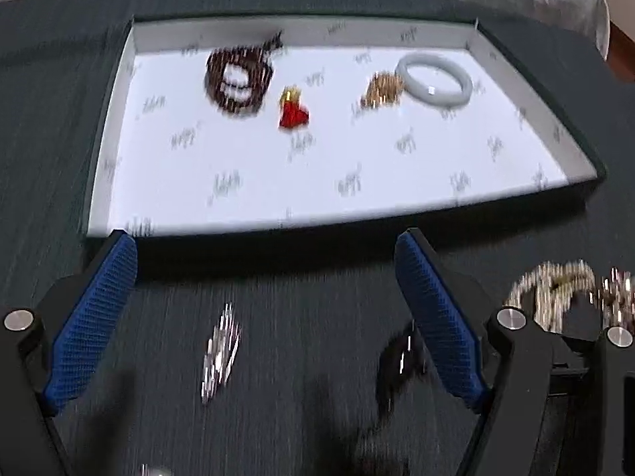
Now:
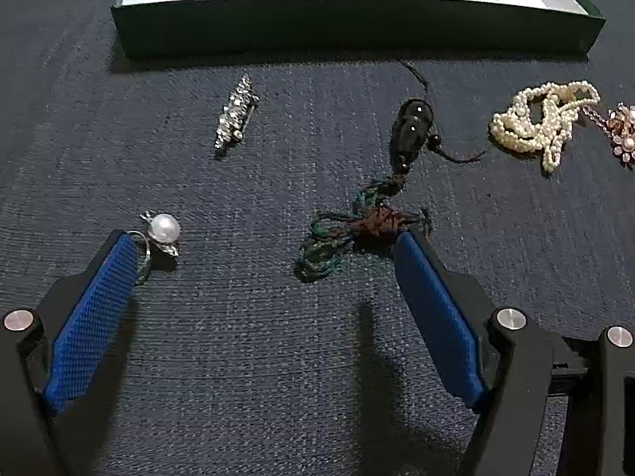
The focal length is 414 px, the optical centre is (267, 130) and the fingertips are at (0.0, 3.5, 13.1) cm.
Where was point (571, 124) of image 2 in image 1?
[562, 315]
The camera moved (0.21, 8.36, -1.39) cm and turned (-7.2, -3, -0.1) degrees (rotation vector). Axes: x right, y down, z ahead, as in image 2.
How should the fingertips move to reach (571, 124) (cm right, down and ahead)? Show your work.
Same point in image 1: (562, 315)
Lens distortion: too large to triangulate
Depth ≈ 17.9 cm
Right of the camera ≈ 16.3 cm
Down from the camera ≈ -0.3 cm
Offset = (right, down, depth) − fingertips = (16.3, -0.3, 17.9) − (0.0, 3.5, 13.1) = (16.3, -3.8, 4.8) cm
Between the fingers? no
